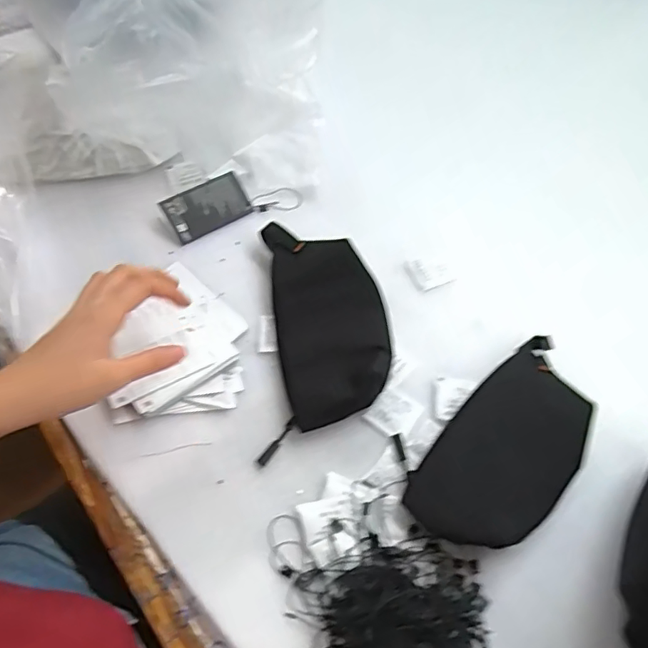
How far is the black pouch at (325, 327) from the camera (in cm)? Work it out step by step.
Endpoints: (274, 222), (304, 433)
True size ≈ 19.4 cm
Apparent size = √((304 − 274)² + (433 − 222)²) = 213 px
Focal length ≈ 530 px
Depth = focal length × true size / apparent size = 530 × 19.4 / 213 = 48.3 cm
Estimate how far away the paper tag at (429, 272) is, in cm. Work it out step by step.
Endpoints: (410, 279), (447, 264)
True size ≈ 4.2 cm
Apparent size = √((447 − 410)² + (279 − 264)²) = 40 px
Depth = focal length × true size / apparent size = 530 × 4.2 / 40 = 55.6 cm
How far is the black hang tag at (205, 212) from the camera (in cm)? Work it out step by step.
Endpoints: (170, 224), (243, 189)
True size ≈ 8.7 cm
Apparent size = √((243 − 170)² + (224 − 189)²) = 81 px
Depth = focal length × true size / apparent size = 530 × 8.7 / 81 = 56.9 cm
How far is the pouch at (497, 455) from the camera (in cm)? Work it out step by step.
Endpoints: (551, 346), (414, 518)
True size ≈ 18.0 cm
Apparent size = √((551 − 414)² + (518 − 346)²) = 220 px
Depth = focal length × true size / apparent size = 530 × 18.0 / 220 = 43.4 cm
